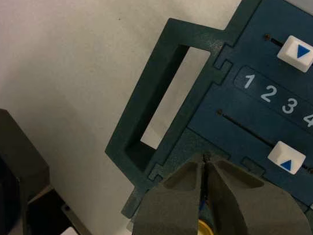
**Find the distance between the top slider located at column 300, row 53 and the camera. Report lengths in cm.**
13.2 cm.

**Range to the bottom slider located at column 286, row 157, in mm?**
148 mm.

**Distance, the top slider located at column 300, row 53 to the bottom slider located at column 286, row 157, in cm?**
6.1 cm.

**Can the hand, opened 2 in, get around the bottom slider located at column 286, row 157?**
Yes.

